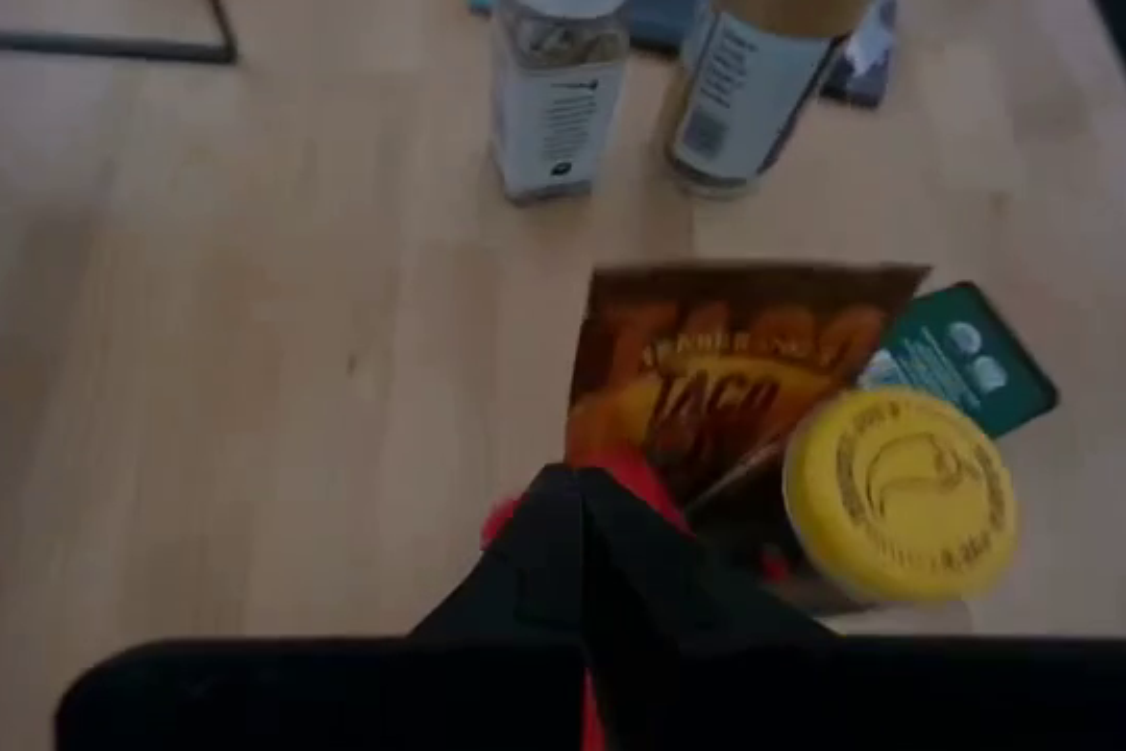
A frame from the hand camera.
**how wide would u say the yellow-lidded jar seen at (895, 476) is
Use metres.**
About 0.049 metres

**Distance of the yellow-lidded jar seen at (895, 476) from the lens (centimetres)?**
About 14.8 centimetres

